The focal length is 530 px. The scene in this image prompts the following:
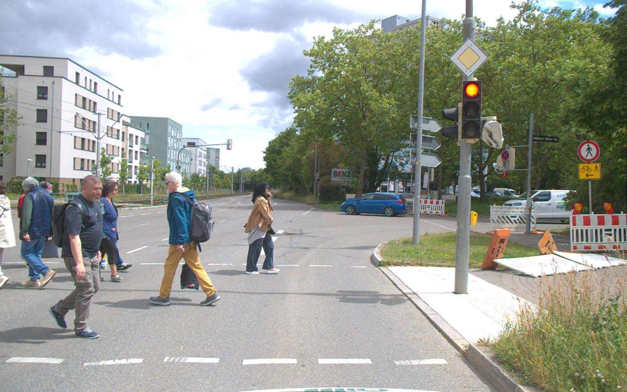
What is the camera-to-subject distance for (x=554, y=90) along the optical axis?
102 ft

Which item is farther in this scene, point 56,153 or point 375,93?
point 56,153

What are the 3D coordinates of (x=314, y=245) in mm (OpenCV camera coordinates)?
(-103, 1417, 14784)

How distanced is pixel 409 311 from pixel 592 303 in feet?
11.0

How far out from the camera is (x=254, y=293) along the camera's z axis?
316 inches

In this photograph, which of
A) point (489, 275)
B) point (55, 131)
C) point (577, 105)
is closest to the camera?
point (489, 275)

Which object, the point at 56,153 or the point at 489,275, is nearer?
the point at 489,275

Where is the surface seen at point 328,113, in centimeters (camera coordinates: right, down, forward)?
(79, -627, 4357)

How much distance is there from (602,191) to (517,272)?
10.3 metres

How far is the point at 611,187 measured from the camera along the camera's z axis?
1829 cm

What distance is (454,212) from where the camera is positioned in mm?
36985

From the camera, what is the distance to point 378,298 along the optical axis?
7699 mm

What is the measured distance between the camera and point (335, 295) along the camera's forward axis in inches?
312

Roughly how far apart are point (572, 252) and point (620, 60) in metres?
6.34

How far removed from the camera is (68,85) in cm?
7172

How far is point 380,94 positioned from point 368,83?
5.51m

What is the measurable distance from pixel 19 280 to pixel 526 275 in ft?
28.4

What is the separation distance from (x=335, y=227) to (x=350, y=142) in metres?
25.4

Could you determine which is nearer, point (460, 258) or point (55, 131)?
point (460, 258)

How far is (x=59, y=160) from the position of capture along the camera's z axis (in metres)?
70.2

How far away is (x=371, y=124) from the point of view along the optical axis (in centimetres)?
4178

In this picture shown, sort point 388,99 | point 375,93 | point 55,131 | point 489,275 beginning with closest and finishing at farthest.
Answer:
point 489,275, point 375,93, point 388,99, point 55,131

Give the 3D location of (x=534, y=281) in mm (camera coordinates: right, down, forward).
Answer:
(3832, 1496, 9383)
